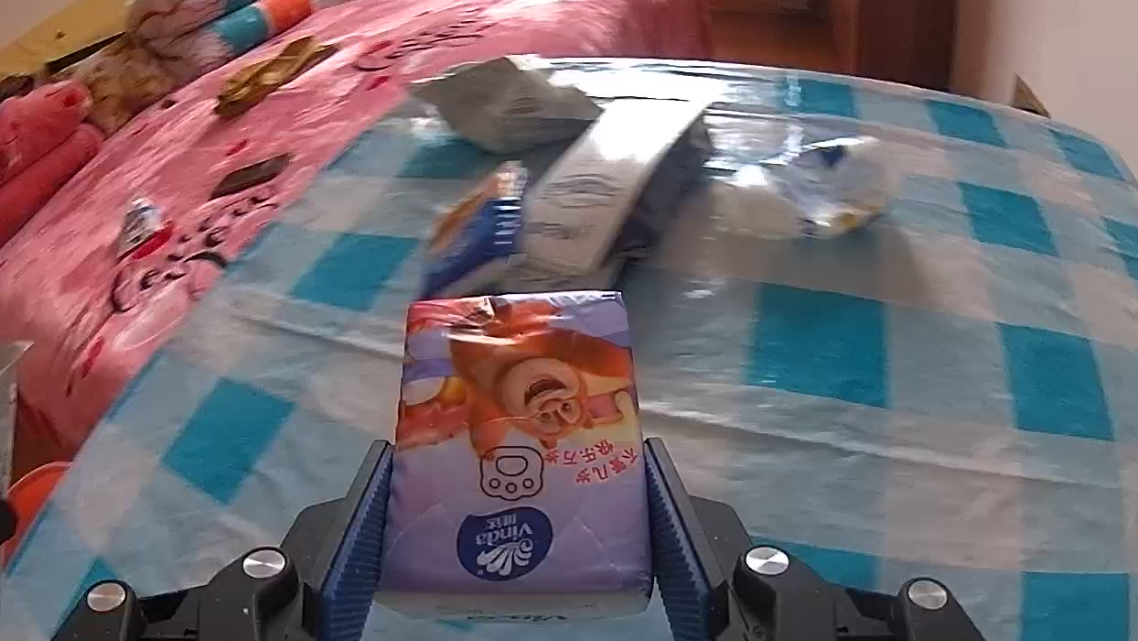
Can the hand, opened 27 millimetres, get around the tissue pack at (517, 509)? No
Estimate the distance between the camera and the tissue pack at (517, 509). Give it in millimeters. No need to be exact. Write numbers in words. One hundred two millimetres
